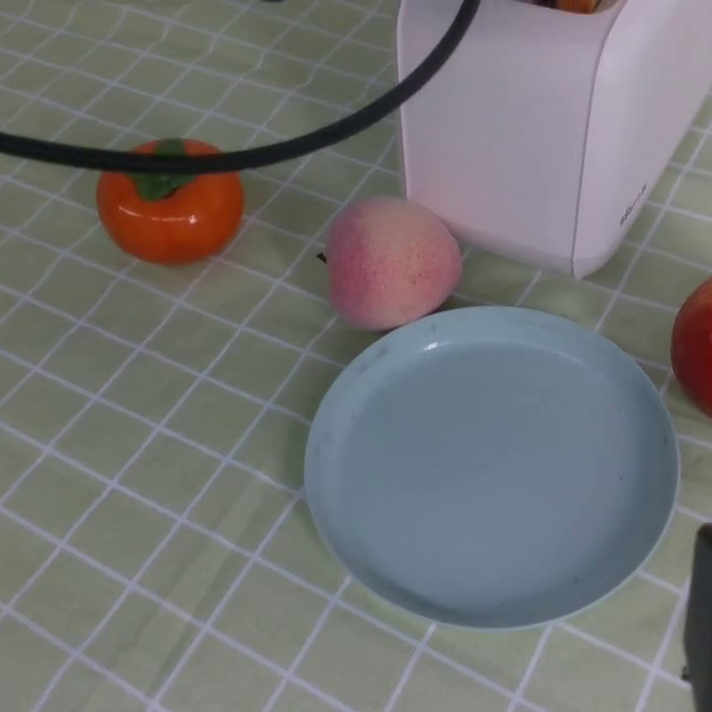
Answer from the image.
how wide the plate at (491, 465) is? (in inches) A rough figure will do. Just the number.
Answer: 7
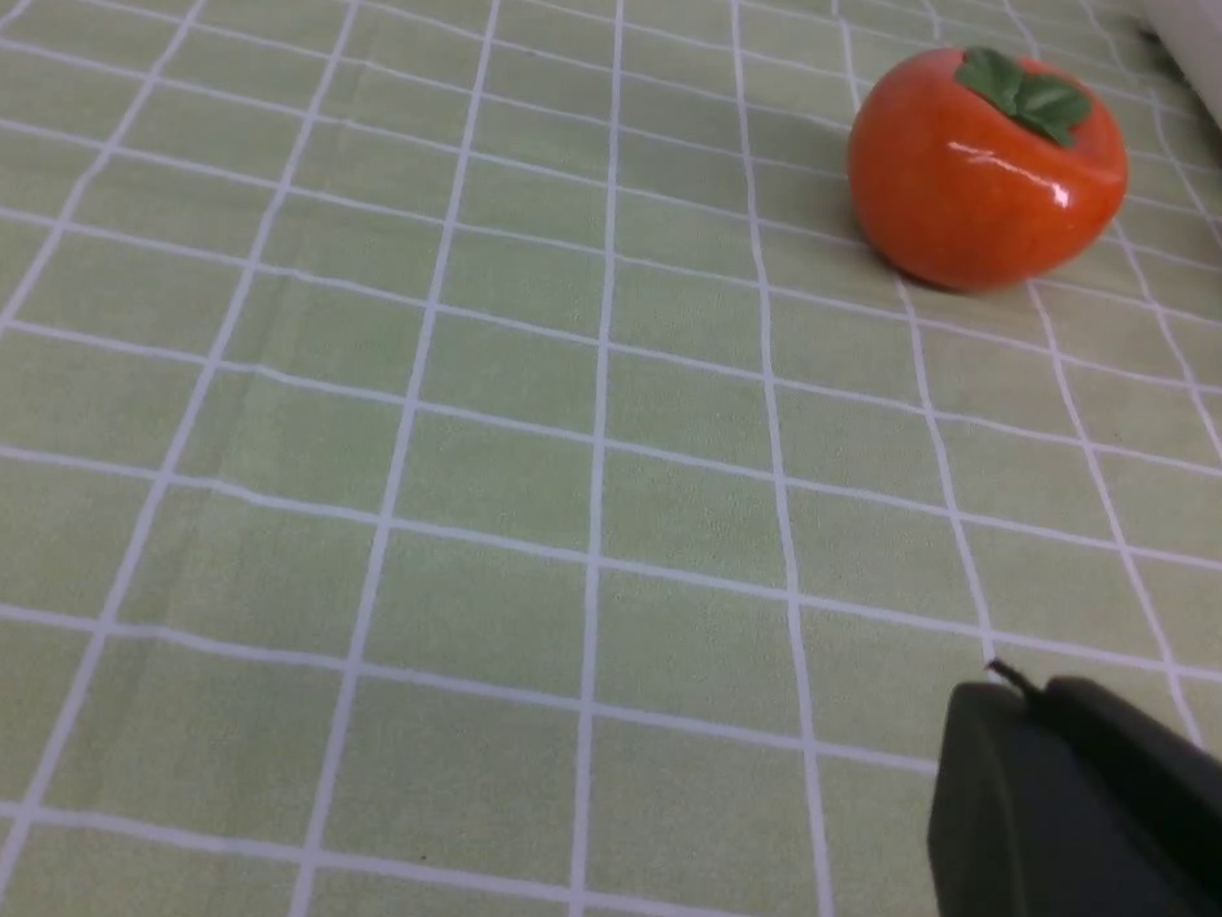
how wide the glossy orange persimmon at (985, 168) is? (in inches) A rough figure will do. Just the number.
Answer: 3
